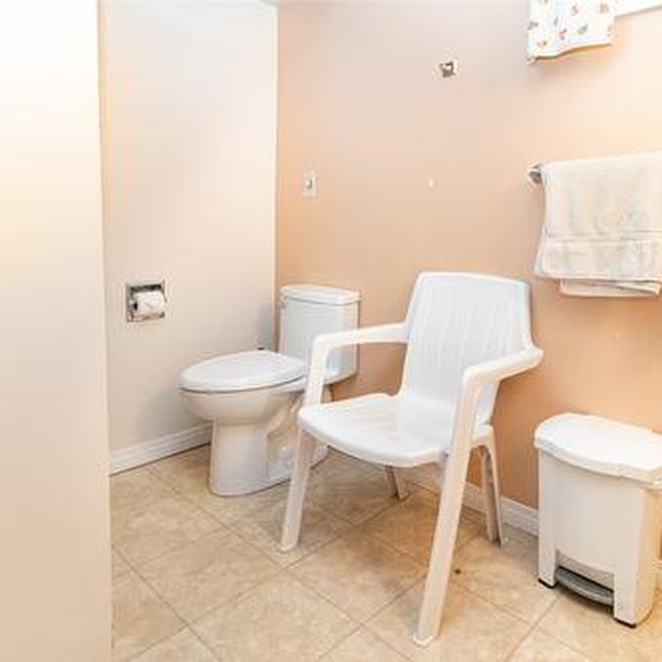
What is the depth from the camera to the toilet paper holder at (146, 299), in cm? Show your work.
Opposite edges: (125, 301), (166, 301)
True size across the line of sight ≈ 16.2 cm
Size in pixels = 166 - 125 = 41 px
Focal length ≈ 520 px
Distance = focal length × true size / size in pixels = 520 × 16.2 / 41 = 205.5 cm
